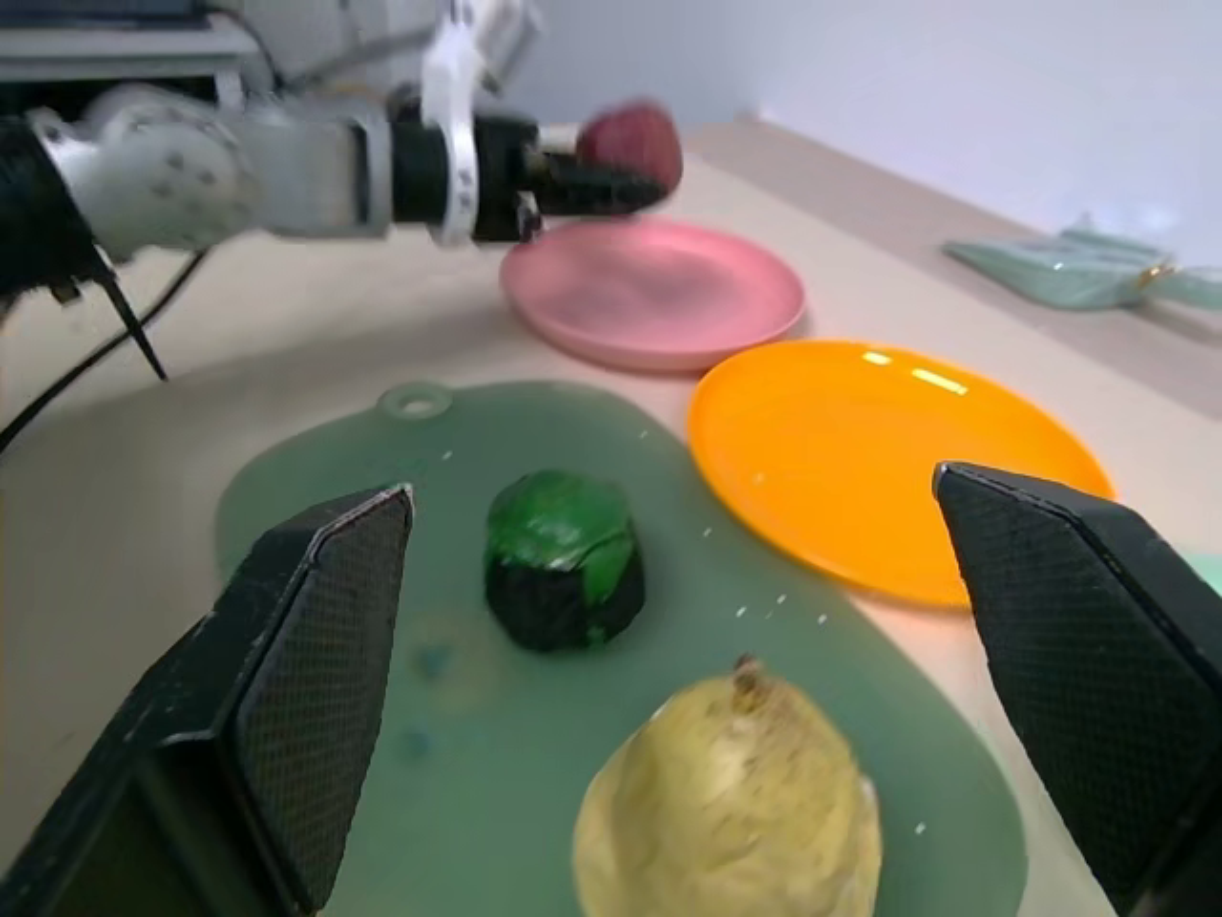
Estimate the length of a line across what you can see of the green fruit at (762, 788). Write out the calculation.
Physical span ≈ 6.6 cm
Edges: (589, 788), (871, 788)
Span in pixels = 871 - 589 = 282 px
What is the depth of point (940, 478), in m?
0.097
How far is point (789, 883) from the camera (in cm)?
15.0
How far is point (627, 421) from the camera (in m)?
0.384
